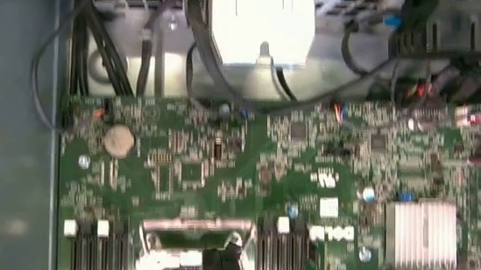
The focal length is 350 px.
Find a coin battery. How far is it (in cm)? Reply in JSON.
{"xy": [119, 138], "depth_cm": 23.1}
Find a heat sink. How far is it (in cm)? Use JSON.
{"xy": [422, 232], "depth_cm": 23.6}
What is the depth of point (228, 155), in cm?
24.0
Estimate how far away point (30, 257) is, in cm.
19.5
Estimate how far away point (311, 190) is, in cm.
24.3
